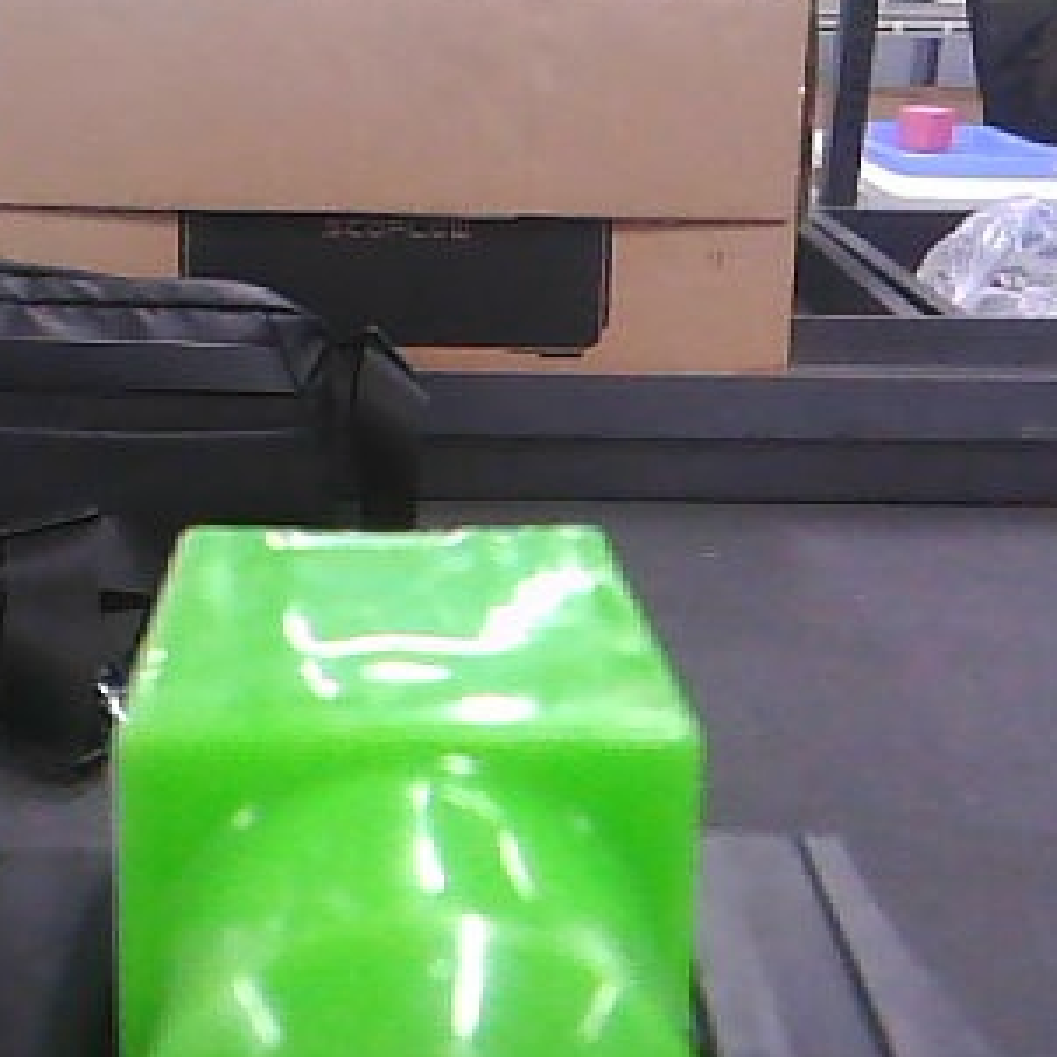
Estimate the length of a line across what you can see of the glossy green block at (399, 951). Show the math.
Real span: about 2.9 cm
Edge pixels: (118, 954), (696, 949)
Span in the image = sqrt((696 - 118)^2 + (954 - 949)^2) = 578 px
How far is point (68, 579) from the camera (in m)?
0.695
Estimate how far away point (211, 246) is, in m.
0.941
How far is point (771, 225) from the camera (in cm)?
95.5
